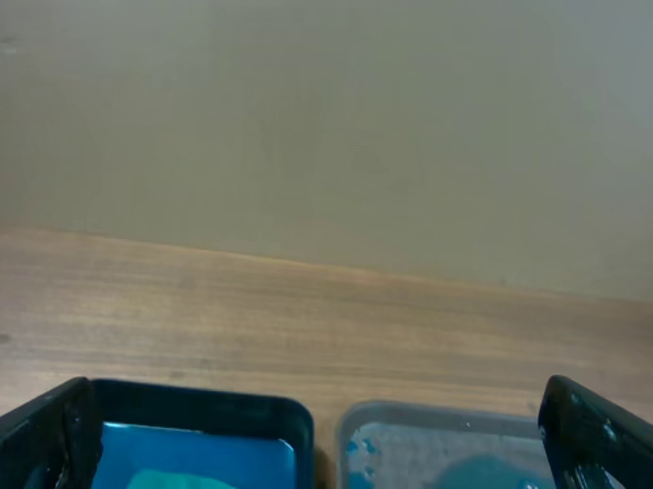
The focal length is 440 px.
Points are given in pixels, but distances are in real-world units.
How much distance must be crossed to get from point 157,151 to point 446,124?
1.232 feet

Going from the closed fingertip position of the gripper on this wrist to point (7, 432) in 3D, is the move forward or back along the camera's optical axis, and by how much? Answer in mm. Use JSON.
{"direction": "back", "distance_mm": 27}

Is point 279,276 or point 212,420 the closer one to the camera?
point 212,420

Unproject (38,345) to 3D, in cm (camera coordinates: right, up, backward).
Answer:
(-27.5, -9.7, -41.6)

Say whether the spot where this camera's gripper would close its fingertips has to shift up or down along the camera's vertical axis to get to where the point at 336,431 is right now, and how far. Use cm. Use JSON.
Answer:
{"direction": "down", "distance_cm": 11.9}

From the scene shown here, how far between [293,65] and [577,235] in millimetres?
470

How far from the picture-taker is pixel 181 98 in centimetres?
54.2

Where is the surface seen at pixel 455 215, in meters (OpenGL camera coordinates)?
(0.181, 0.041, -0.625)

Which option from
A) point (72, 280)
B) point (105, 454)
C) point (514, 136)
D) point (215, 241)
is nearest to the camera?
point (105, 454)

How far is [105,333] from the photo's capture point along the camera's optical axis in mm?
446

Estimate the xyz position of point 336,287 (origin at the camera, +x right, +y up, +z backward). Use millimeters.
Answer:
(14, -58, -599)

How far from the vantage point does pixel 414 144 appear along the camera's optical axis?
1.894 feet

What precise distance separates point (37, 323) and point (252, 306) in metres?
0.223

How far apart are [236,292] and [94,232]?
239 mm

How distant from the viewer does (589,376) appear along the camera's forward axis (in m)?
0.503

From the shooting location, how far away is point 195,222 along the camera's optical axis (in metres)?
0.617

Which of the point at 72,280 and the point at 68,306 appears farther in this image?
the point at 72,280

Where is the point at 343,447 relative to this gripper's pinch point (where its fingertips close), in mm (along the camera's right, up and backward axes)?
(16, -130, -260)

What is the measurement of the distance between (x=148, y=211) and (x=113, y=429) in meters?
0.339

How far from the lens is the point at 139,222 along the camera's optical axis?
0.614m

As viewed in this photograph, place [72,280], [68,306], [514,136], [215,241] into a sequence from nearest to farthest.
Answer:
[68,306] < [72,280] < [514,136] < [215,241]

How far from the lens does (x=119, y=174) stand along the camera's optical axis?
0.583m

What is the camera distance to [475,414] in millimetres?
398

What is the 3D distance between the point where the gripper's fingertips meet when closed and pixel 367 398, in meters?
0.347

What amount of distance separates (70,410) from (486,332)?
1.768 feet

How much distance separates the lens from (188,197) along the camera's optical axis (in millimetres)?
601

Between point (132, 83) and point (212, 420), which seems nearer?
point (212, 420)
